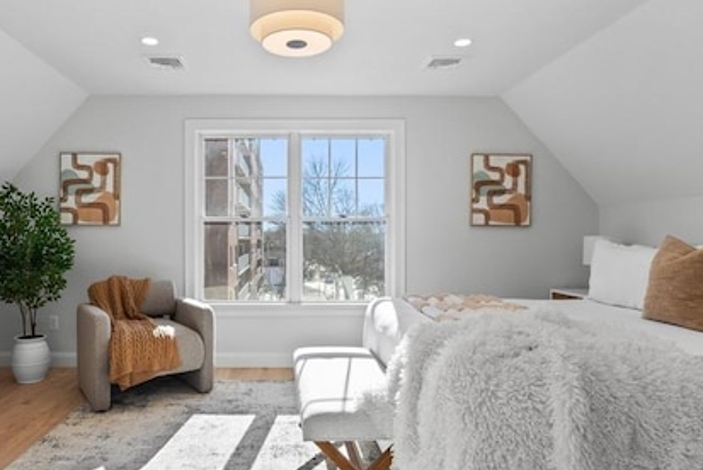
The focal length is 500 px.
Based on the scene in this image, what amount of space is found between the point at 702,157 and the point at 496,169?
151cm

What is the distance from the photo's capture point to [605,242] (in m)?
3.93

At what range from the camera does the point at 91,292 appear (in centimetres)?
368

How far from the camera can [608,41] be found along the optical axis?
10.8 feet

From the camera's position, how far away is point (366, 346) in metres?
3.63

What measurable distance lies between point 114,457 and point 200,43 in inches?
101

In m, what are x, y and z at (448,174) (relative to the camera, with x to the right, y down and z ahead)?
(0.84, -0.55, 4.68)

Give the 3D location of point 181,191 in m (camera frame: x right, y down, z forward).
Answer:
(-1.55, -0.39, 4.33)

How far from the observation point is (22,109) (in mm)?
3564

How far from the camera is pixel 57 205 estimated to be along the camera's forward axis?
4159 millimetres

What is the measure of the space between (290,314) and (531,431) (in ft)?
10.7

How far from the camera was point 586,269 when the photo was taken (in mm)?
4866

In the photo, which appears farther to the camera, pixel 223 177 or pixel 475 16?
pixel 223 177

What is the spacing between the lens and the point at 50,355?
388cm

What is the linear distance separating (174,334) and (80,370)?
71 cm

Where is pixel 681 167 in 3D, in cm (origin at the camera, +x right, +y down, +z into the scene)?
(221, -46, 374)

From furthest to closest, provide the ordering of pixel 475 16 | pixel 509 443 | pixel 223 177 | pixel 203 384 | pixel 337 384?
pixel 223 177 > pixel 203 384 > pixel 475 16 > pixel 337 384 > pixel 509 443

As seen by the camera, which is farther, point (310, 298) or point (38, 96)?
point (310, 298)

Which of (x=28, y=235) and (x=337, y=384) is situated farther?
(x=28, y=235)

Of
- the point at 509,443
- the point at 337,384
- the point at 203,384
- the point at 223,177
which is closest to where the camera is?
the point at 509,443

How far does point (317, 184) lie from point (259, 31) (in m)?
2.38

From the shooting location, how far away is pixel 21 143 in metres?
3.85

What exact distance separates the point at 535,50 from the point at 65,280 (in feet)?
12.8
